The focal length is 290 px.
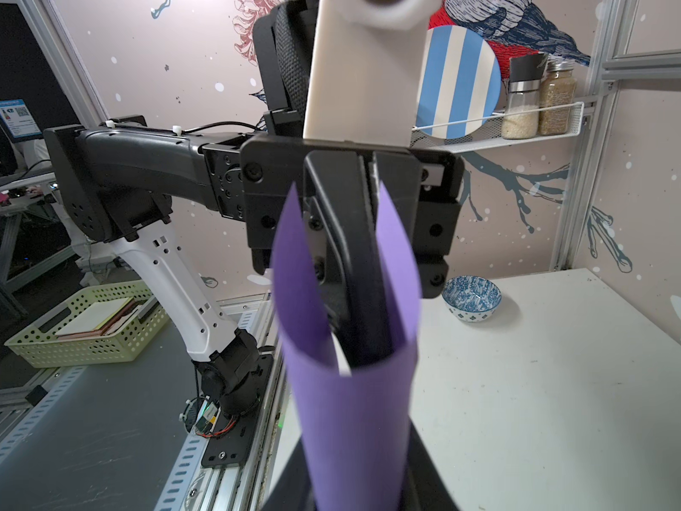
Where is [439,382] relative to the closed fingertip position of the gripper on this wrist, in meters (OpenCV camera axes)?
(0.172, 0.160, 0.406)

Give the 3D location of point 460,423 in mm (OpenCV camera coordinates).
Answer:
(188, 243, 438)

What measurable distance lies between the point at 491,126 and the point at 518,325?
380mm

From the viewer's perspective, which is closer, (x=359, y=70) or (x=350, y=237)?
(x=350, y=237)

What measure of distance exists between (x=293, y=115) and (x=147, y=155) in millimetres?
162

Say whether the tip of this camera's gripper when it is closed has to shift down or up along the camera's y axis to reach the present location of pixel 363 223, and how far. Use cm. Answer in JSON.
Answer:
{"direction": "up", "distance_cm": 5.9}

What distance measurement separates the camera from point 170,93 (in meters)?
0.599

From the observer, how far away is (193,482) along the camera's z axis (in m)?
0.446

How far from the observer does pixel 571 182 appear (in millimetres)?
652

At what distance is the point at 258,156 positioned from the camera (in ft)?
0.379

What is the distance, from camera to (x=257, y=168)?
11.8 centimetres

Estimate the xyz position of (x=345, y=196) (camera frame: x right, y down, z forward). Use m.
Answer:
(0.002, -0.018, 0.095)

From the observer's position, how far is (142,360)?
0.683 meters

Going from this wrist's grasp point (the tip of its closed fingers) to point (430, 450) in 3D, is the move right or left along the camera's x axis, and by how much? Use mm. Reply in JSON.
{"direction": "right", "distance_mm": 126}

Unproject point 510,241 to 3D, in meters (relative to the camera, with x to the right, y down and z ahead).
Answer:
(0.452, -0.035, 0.735)

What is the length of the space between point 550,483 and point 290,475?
465 millimetres

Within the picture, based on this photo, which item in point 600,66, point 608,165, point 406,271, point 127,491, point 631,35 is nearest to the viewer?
point 406,271

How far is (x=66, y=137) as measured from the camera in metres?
0.298

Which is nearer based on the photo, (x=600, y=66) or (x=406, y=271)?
(x=406, y=271)

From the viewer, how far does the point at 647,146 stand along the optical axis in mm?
500

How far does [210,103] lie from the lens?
607 millimetres

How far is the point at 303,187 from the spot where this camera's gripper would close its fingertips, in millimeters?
81

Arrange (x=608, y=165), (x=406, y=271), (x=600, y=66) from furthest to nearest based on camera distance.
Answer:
1. (x=608, y=165)
2. (x=600, y=66)
3. (x=406, y=271)

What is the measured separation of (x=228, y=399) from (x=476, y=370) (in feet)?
1.420

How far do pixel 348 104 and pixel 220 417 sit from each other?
0.544 metres

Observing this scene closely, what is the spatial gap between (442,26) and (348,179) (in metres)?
0.612

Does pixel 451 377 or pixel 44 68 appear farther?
pixel 44 68
